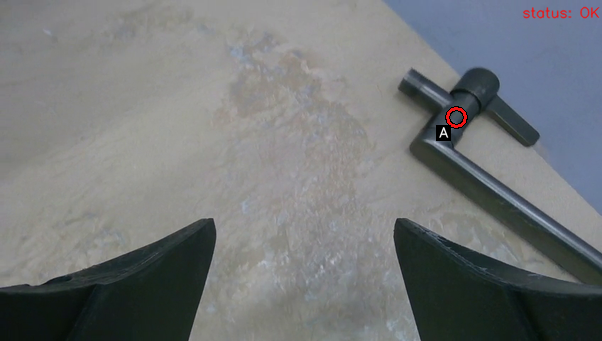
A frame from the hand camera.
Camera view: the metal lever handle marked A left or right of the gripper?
right
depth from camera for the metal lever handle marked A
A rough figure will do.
23 centimetres
